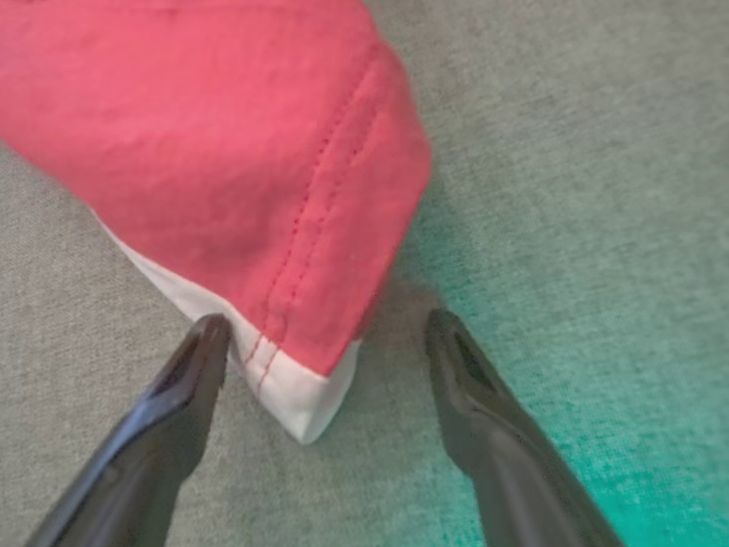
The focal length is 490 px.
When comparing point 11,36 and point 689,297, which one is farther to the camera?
point 11,36

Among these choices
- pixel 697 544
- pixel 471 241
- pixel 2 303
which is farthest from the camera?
pixel 2 303

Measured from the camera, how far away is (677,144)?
100mm

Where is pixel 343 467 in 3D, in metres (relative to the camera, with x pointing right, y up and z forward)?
(-0.004, -0.037, 0.093)

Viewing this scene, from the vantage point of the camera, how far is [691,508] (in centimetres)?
8.0

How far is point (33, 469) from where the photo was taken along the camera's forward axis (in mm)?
106

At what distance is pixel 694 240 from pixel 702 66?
40 mm

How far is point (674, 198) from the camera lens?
0.096 m

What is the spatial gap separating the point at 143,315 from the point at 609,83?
0.116m

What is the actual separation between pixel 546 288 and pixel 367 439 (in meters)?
0.044

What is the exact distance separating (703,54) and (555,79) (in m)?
0.029

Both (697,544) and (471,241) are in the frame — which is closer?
(697,544)

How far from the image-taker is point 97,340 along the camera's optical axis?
0.374 ft

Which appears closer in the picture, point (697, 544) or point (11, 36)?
point (697, 544)

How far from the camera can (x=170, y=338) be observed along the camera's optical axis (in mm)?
110

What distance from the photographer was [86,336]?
0.115m

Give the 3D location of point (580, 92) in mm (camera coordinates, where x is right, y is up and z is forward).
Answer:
(46, 39, 110)

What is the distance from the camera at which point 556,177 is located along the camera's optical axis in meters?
0.103

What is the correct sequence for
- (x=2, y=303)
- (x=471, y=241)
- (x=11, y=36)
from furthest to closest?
1. (x=11, y=36)
2. (x=2, y=303)
3. (x=471, y=241)

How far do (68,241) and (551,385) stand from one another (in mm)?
124

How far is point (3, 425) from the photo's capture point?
11.2 centimetres

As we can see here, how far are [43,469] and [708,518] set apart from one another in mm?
132

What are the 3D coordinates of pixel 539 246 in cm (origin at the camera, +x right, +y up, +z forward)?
(3.4, 0.5, 9.9)
